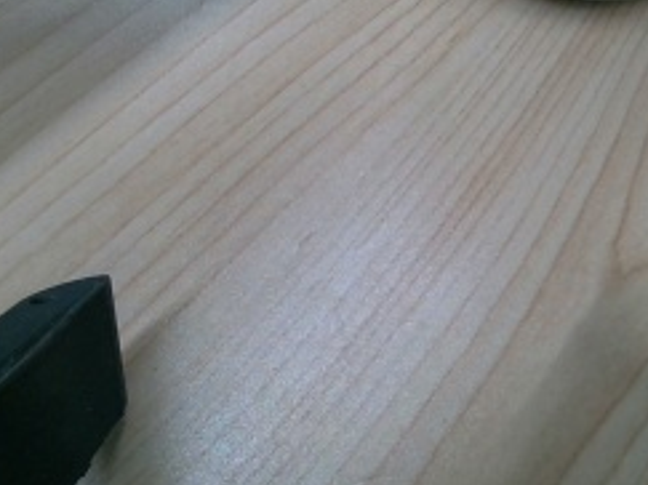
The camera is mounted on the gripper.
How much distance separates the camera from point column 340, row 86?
About 0.062 m
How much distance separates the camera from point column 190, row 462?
About 0.045 m
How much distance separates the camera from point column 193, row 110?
About 0.060 m
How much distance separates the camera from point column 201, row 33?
About 0.066 m
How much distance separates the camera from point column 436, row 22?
About 0.066 m
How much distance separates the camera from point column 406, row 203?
About 0.055 m
